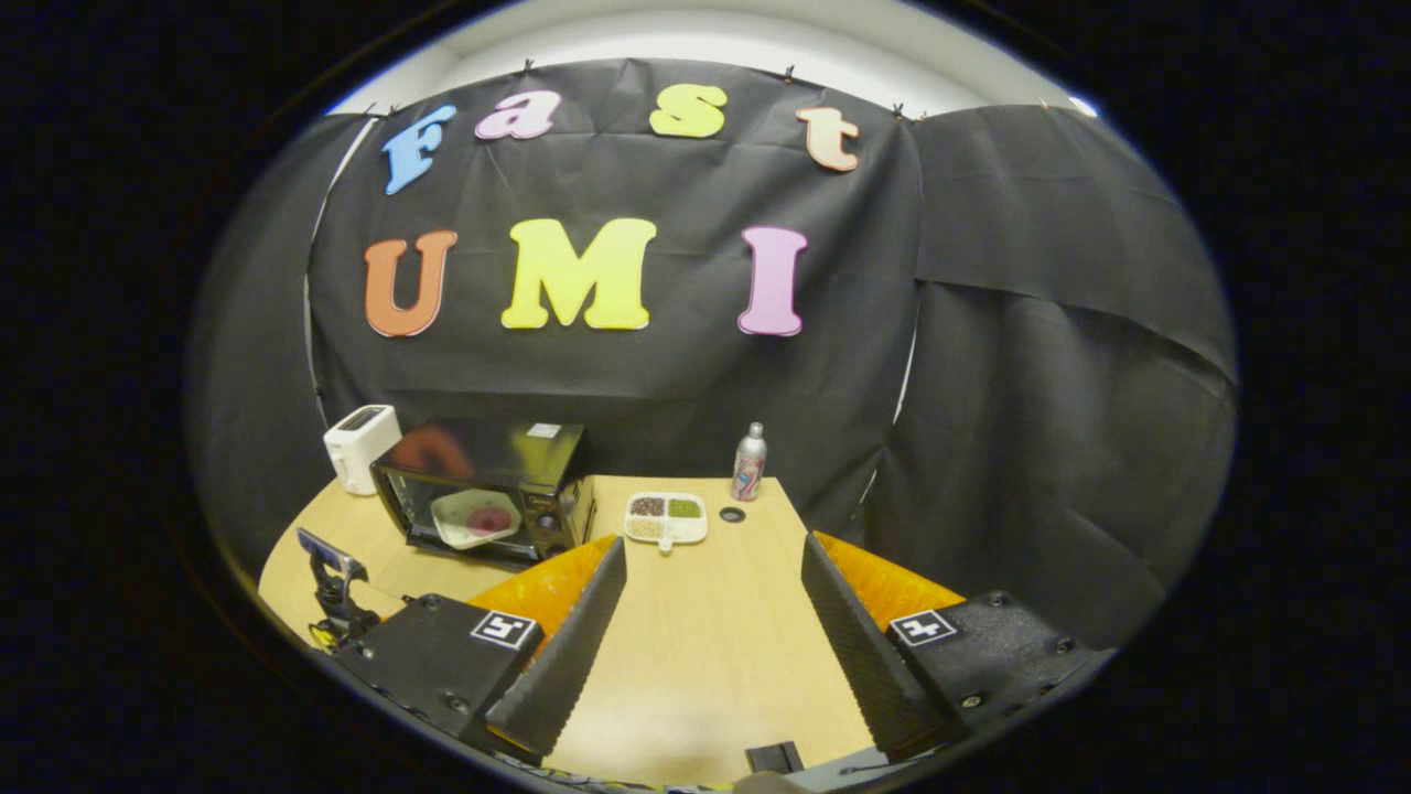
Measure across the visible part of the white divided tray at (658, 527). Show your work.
Actual size ≈ 15.7 cm
Opposite edges: (624, 522), (706, 522)
Apparent size = 706 - 624 = 82 px
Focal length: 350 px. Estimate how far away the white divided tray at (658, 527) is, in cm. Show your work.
Depth = focal length * actual size / apparent size = 350 * 15.7 / 82 = 67.0 cm
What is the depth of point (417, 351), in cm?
57.9
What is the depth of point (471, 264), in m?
0.619
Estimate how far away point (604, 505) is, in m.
0.688
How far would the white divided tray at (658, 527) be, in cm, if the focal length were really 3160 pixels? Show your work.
Depth = focal length * actual size / apparent size = 3160 * 15.7 / 82 = 605.0 cm
